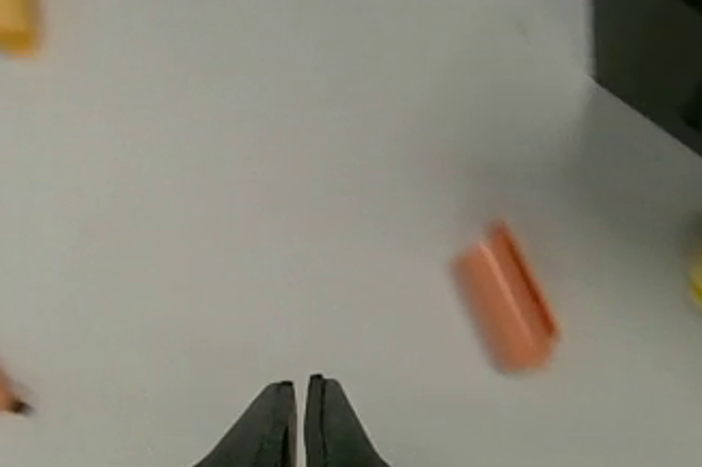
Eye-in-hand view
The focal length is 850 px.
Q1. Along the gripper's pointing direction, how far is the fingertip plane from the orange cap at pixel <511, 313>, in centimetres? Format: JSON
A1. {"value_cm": 8}

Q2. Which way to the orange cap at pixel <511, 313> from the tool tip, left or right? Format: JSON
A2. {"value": "right"}

